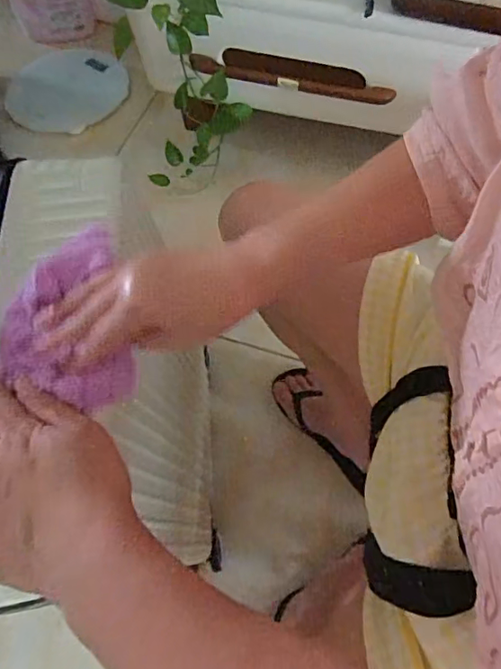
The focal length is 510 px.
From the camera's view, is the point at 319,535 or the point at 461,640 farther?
the point at 319,535

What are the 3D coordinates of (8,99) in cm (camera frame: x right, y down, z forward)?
(-48.4, -49.1, 102.0)

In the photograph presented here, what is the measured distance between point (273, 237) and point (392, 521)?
24.7 centimetres

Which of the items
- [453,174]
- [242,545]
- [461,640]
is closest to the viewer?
[453,174]

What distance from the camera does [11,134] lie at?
3.308 ft

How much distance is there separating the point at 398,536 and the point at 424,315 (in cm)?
20.7

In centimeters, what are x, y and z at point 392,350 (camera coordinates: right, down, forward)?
(15.6, 0.9, 54.2)

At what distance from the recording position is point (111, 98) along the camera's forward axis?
1060 mm

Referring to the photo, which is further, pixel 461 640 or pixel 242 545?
pixel 242 545

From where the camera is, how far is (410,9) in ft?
2.025

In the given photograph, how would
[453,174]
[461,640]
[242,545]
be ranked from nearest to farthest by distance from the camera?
[453,174], [461,640], [242,545]

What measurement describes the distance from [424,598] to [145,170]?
0.914 meters

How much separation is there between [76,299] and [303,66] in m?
0.593

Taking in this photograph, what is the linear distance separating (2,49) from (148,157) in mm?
470

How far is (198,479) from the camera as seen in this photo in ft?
2.783

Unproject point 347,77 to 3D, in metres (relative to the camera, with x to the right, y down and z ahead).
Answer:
(0.161, -0.428, 0.748)

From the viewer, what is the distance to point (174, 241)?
1059mm

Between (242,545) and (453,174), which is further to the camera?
(242,545)

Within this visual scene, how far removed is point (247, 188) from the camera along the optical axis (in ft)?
1.940

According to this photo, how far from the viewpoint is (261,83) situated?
782 millimetres

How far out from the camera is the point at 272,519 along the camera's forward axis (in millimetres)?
851

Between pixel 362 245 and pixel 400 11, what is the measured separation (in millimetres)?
501

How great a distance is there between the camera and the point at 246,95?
0.818m
